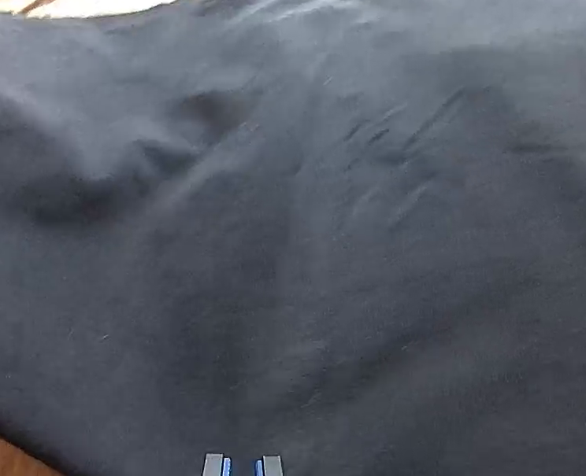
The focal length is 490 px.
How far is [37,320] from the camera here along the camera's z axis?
136mm

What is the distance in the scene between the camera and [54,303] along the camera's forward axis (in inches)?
5.57

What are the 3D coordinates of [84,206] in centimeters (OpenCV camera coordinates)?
(-7.1, -1.3, 16.3)

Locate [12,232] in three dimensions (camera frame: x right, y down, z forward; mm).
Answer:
(-93, -6, 150)

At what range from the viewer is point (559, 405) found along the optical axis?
0.407ft

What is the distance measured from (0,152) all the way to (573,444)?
21.2 centimetres

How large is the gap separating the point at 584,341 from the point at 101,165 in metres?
0.17

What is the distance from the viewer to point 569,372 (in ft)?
0.42

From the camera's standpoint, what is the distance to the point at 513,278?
0.15 m

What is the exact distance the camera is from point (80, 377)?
0.13 metres

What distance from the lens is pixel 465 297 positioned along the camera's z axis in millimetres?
149

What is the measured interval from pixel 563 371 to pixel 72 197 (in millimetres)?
167

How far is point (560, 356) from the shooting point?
0.431 feet

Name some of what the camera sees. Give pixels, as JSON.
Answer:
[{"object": "black garment", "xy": [330, 212]}]
